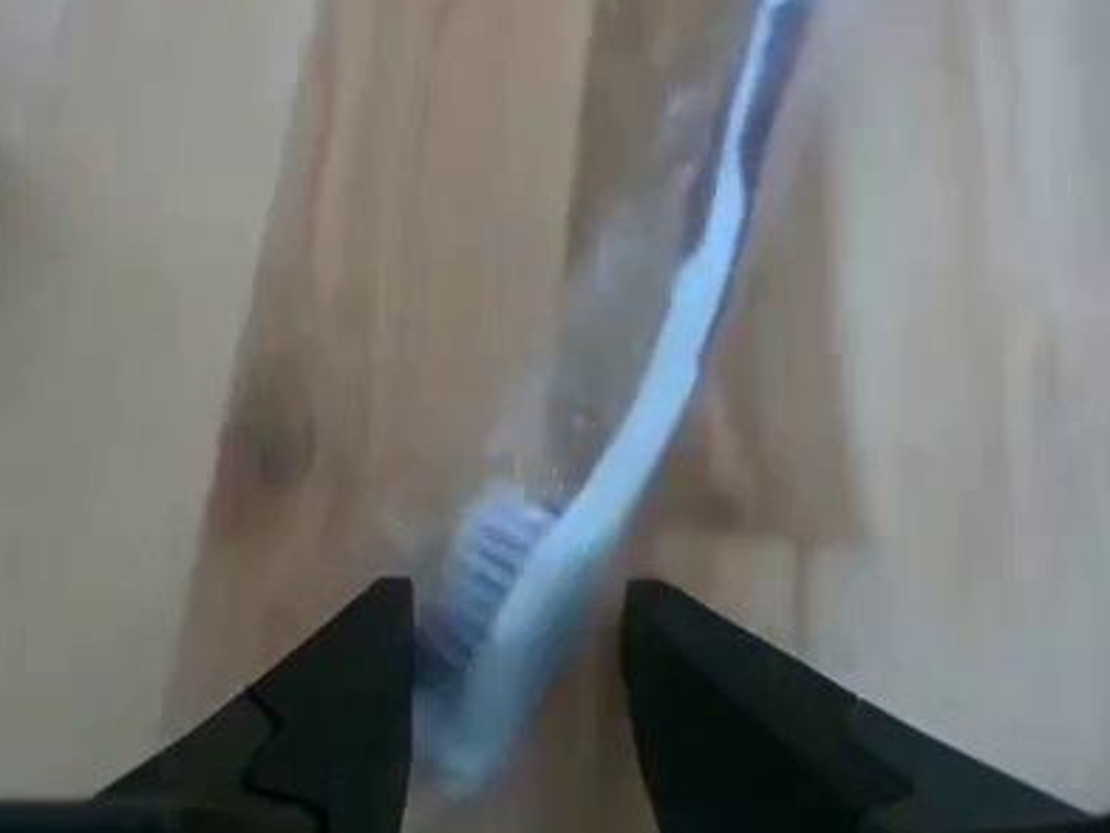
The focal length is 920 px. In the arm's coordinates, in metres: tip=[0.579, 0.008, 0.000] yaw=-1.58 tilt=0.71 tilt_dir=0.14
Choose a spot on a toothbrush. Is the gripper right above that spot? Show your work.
Toothbrush: at (658, 398)
Spot straight below the gripper: (522, 615)
Offset right in the image ≈ 0.019 m
Offset up in the image ≈ 0.029 m
Image right, in the arm's axes = (cos(yaw), sin(yaw)) = (cos(-1.58), sin(-1.58)) = (-0.009, -1.000)
Image up, in the arm's axes = (-sin(yaw), cos(yaw)) = (1.000, -0.009)
Move = offset right × image right + offset up × image up = 0.019 × (-0.009, -1.000) + 0.029 × (1.000, -0.009) = (0.029, -0.019) m
Goal = tip + move = (0.579, 0.008) + (0.029, -0.019) = (0.608, -0.011) m
Length of the move = √(0.029² + (-0.019)²) = 0.035 m
Lined up (within 0.02 m)? 0.035 ≥ 0.02, so no
